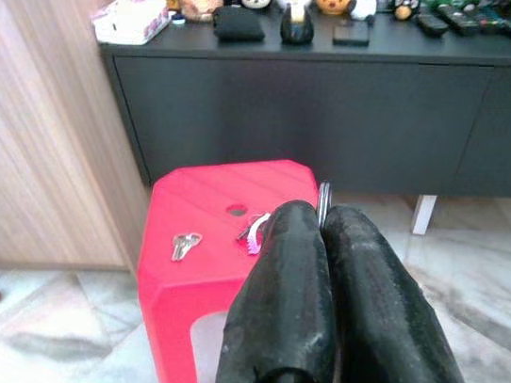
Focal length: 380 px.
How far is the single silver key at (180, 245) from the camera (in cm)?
53.2
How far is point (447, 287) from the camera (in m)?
1.048
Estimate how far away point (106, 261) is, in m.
0.963
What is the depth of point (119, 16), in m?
0.749
